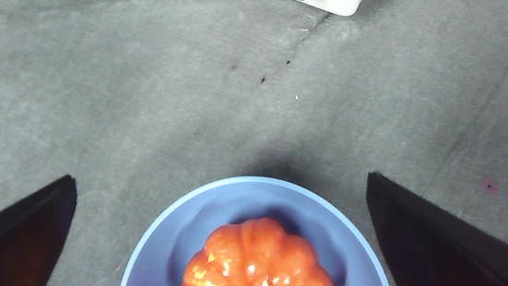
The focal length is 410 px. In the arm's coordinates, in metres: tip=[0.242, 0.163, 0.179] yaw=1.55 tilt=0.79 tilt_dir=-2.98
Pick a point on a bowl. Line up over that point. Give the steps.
Bowl: at (306, 204)
Where the gripper would land: (255, 221)
Gap right in the picture ≈ 0.027 m
Gap up in the picture ≈ 0.010 m
Picture right, in the arm's axes = (cos(yaw), sin(yaw)) = (cos(1.55), sin(1.55)) = (0.021, 1.000)
Picture up, in the arm's axes = (-sin(yaw), cos(yaw)) = (-1.000, 0.021)
Move = gap right · picture right + gap up · picture up = 0.027 · (0.021, 1.000) + 0.010 · (-1.000, 0.021) = (-0.009, 0.027) m
New position = tip + move = (0.242, 0.163) + (-0.009, 0.027) = (0.233, 0.190) m
Distance to move = √((-0.009)² + 0.027²) = 0.028 m
Lined up to begin with (within 0.02 m)? 0.028 ≥ 0.02, so no
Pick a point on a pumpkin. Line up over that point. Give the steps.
Pumpkin: at (255, 268)
Where the gripper would land: (255, 221)
Gap right in the picture ≈ 0.000 m
Gap up in the picture ≈ -0.022 m
Picture right, in the arm's axes = (cos(yaw), sin(yaw)) = (cos(1.55), sin(1.55)) = (0.021, 1.000)
Picture up, in the arm's axes = (-sin(yaw), cos(yaw)) = (-1.000, 0.021)
Move = gap right · picture right + gap up · picture up = 0.000 · (0.021, 1.000) + (-0.022) · (-1.000, 0.021) = (0.022, 0.000) m
New position = tip + move = (0.242, 0.163) + (0.022, 0.000) = (0.264, 0.163) m
Distance to move = √(0.022² + 0.000²) = 0.022 m
Lined up to begin with (within 0.02 m)? 0.022 ≥ 0.02, so no
